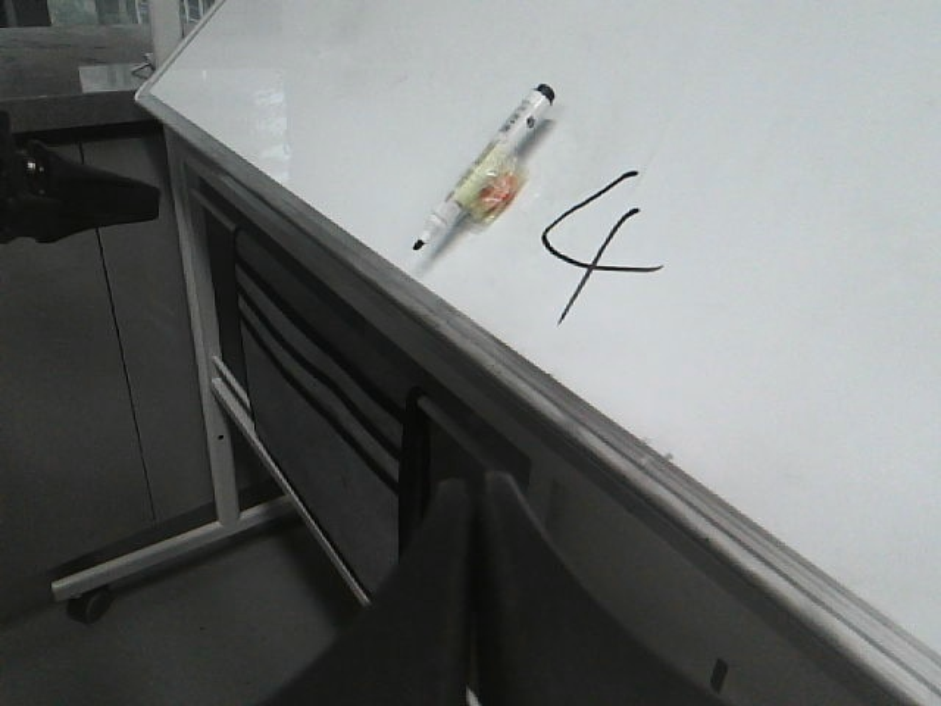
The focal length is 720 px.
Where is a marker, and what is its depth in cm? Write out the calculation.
Location: (527, 116)
Edge pixels: (432, 239), (552, 91)
Span in pixels = sqrt((552 - 432)^2 + (239 - 91)^2) = 191 px
Real span ≈ 11.8 cm
Distance from the camera = focal length * real span / span in pixels = 720 * 11.8 / 191 = 44.5 cm
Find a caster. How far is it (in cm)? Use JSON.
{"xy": [93, 603], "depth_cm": 125.3}
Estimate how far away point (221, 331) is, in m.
1.06
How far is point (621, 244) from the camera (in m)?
0.39
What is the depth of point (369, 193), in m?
0.54
